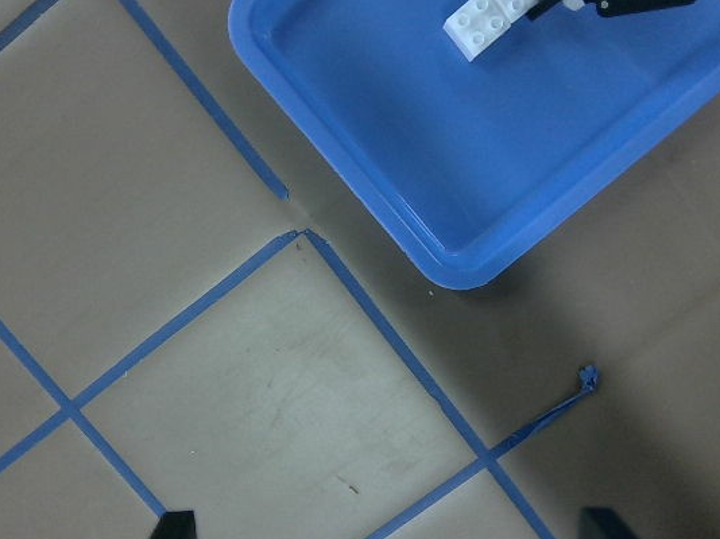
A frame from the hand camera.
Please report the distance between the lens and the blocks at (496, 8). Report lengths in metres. ~0.434 metres.
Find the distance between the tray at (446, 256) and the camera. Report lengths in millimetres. ~469 millimetres.
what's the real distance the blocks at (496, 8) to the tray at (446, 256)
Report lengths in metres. ~0.175 metres.
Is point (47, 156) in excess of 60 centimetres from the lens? Nope.
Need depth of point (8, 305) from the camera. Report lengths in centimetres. ~47.8 centimetres.
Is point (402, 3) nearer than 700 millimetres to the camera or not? Yep.
